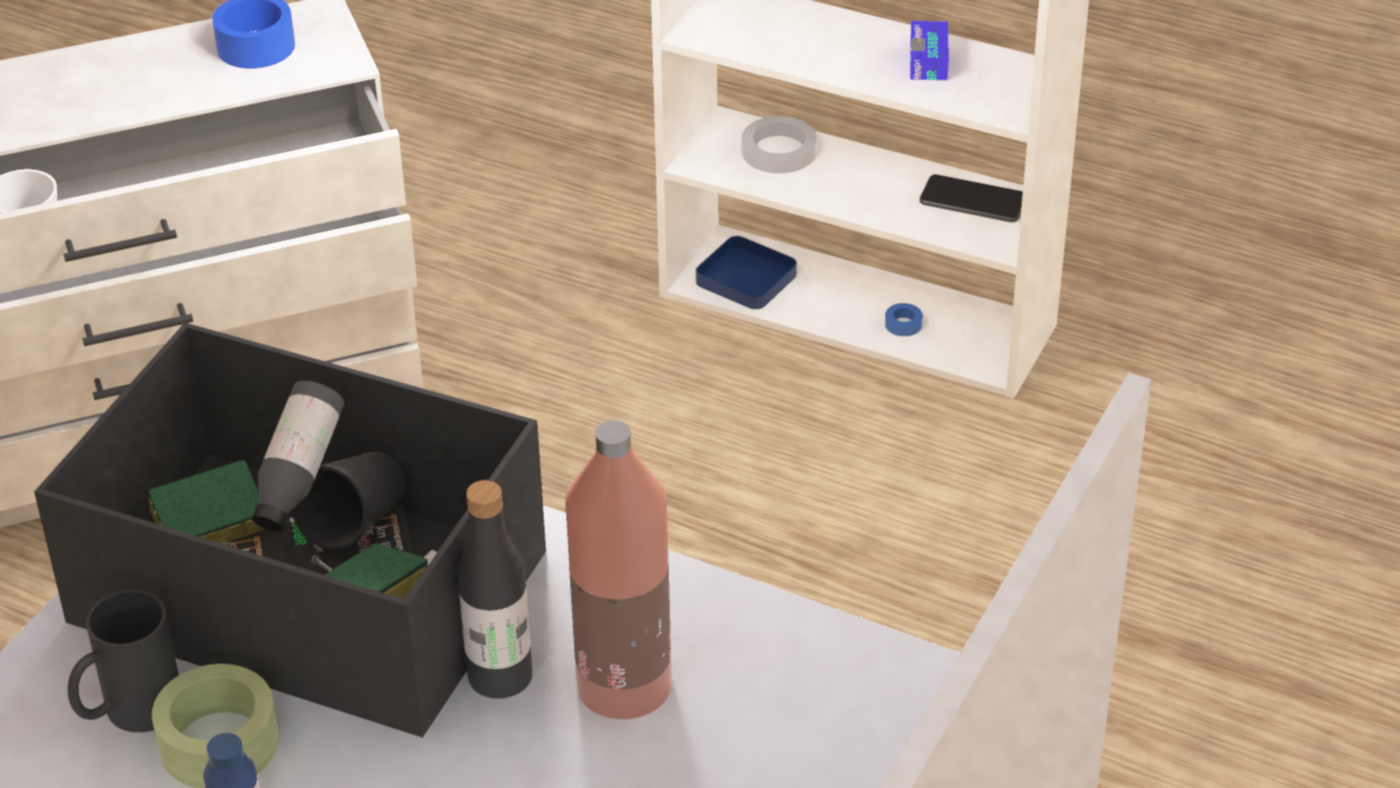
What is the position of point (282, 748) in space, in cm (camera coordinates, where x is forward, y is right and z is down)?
(238.1, -37.6, 31.9)

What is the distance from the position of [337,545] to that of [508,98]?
198.7 cm

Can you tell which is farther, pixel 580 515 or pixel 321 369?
pixel 321 369

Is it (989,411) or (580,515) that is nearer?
(580,515)

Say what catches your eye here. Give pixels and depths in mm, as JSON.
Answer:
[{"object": "bottle", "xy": [493, 600], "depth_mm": 2340}, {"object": "mug", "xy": [126, 659], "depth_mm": 2335}]

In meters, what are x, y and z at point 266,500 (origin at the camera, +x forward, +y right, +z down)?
(2.419, -0.396, 0.097)

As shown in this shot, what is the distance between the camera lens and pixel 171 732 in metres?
2.333

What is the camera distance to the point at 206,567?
7.739 ft

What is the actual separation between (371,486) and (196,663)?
23.0cm

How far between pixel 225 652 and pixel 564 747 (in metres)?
0.328

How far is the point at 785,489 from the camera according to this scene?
3.648 meters

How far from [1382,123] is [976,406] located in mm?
988

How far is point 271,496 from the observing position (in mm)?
2418

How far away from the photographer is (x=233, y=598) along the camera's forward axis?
2372 millimetres

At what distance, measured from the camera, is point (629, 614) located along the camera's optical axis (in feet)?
7.595

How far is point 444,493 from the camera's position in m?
2.567

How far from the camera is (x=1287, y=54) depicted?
4439 mm

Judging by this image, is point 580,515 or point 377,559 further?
point 377,559
